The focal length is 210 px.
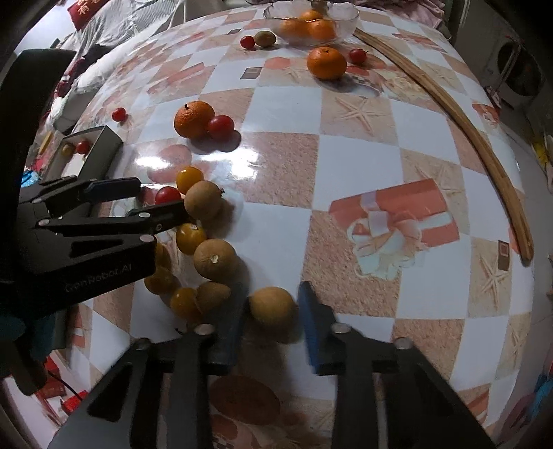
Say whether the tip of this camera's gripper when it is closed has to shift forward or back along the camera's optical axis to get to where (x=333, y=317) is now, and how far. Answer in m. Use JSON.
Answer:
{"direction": "back", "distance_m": 0.040}

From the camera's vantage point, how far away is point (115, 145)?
18.9 centimetres

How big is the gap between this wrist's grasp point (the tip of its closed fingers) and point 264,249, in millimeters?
29

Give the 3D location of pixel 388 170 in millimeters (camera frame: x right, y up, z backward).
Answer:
(86, 48, -133)

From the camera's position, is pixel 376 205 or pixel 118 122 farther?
pixel 118 122

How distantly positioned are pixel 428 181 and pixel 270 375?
0.18 m

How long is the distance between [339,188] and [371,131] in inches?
2.46

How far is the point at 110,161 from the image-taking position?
18.9 centimetres

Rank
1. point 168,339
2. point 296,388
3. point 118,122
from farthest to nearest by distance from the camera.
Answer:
point 118,122 > point 168,339 > point 296,388

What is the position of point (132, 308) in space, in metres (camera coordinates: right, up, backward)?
(-0.119, -0.062, -0.145)

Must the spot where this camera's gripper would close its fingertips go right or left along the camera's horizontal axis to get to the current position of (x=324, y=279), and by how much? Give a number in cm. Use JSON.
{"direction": "right", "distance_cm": 3.1}

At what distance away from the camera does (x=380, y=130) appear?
14.2cm

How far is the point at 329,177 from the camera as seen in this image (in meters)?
0.14

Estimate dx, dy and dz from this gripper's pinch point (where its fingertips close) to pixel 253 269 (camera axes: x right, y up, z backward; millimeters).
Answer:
(-13, 15, -6)

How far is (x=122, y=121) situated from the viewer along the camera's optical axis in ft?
0.70

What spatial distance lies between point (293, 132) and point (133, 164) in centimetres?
16.6

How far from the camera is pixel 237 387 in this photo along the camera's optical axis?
4.62 inches

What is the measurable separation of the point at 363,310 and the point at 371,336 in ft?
0.06

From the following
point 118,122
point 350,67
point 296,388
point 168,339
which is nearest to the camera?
point 296,388

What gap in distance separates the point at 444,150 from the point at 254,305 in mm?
195

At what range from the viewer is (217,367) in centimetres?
6.4

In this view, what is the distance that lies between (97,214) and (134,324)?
13.1cm

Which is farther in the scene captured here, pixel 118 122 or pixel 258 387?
pixel 118 122

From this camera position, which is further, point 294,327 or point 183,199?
point 183,199

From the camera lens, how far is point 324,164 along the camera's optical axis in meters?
0.14

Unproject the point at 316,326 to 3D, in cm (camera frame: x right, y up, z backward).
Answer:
(1.9, -3.8, -8.3)

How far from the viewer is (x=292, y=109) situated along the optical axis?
0.524 feet
